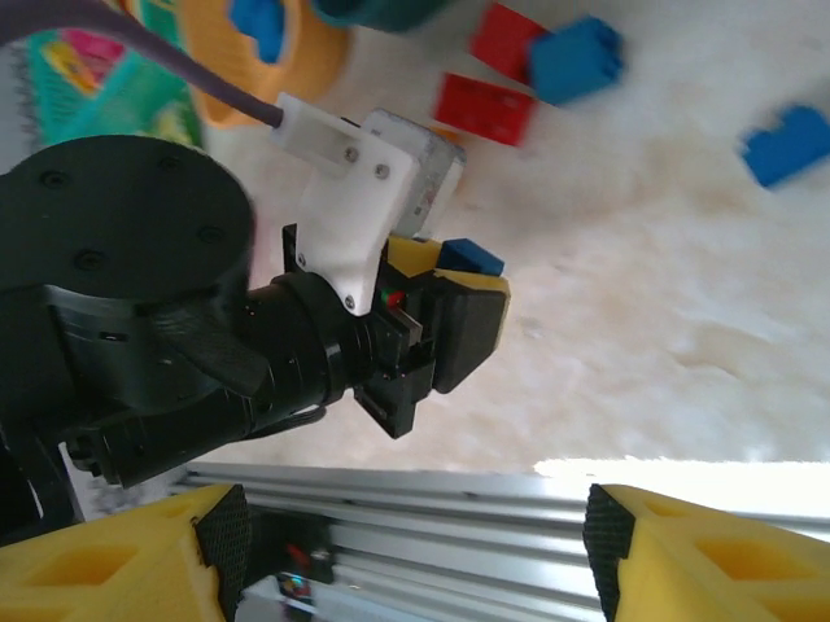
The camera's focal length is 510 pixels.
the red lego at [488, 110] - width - 3.1 centimetres
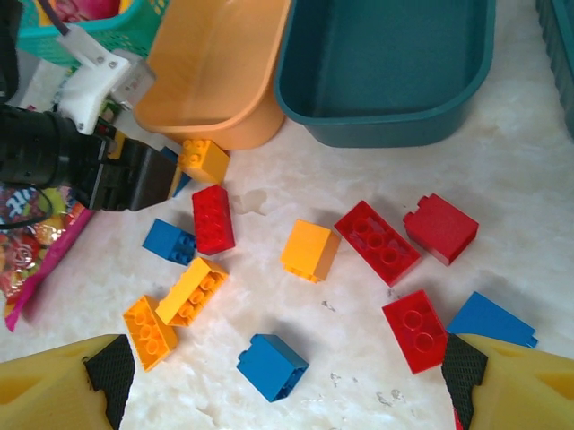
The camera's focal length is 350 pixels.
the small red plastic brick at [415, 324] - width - 3.1 centimetres
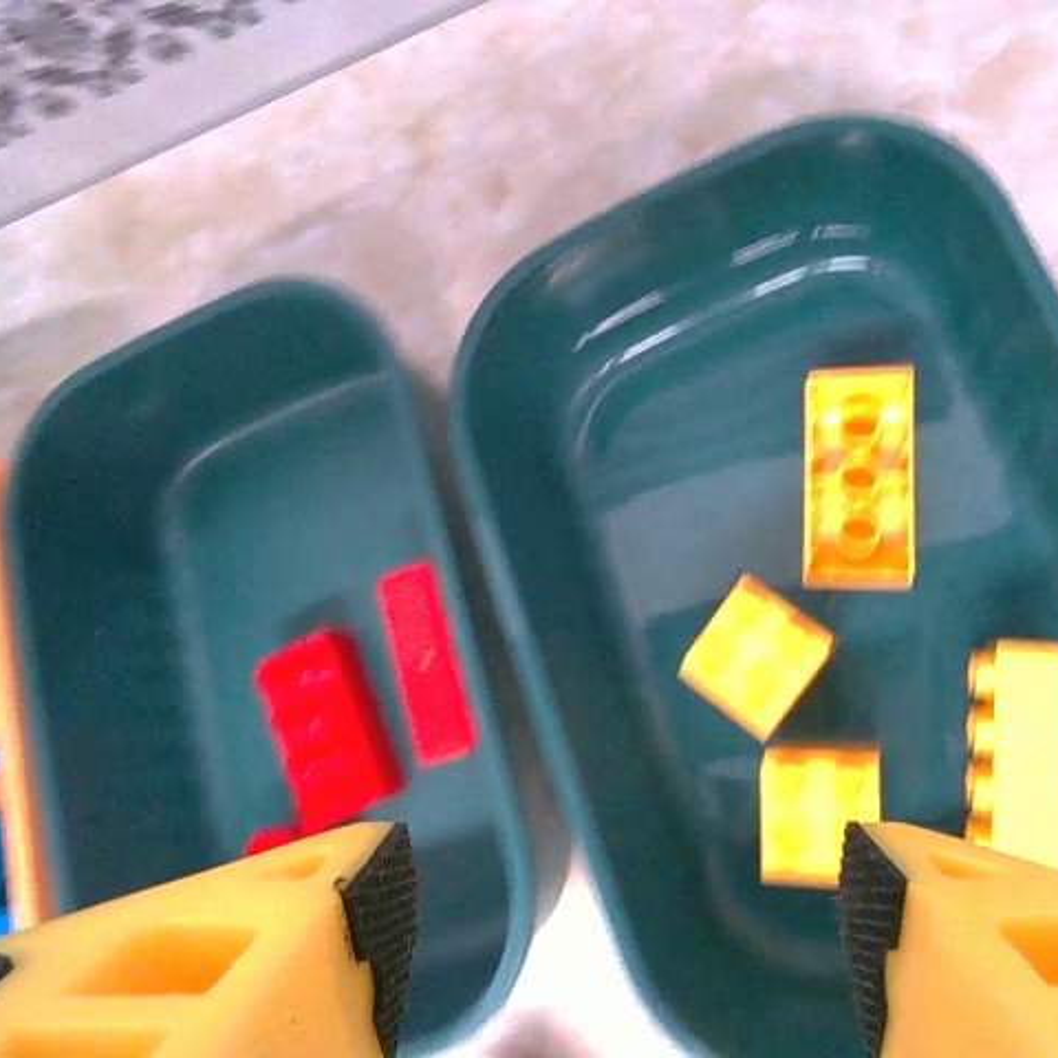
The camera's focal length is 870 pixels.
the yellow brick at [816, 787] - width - 3.2 centimetres
